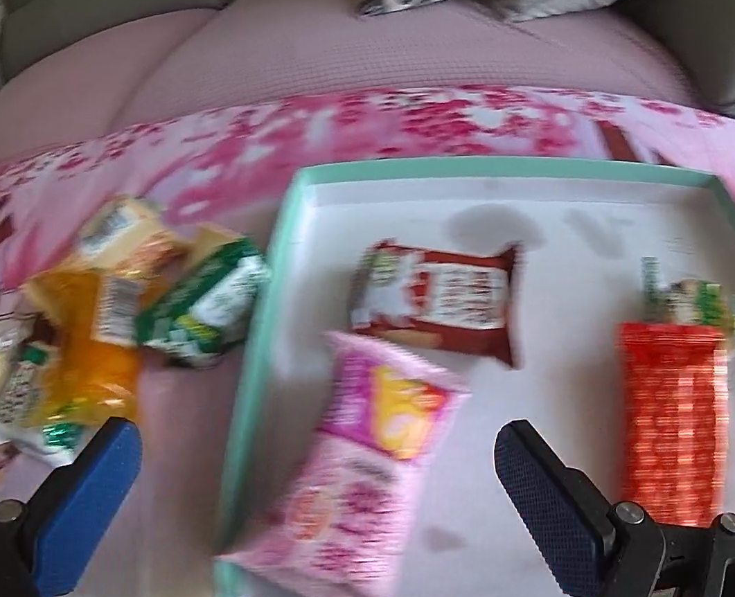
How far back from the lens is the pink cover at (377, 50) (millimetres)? 381 mm
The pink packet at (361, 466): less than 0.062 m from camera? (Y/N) N
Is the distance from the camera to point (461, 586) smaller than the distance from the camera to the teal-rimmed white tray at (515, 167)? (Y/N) Y
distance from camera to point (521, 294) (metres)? 0.210 m
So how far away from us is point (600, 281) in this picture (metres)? 0.208 m
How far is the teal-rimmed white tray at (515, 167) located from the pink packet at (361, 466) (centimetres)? 18.7 cm
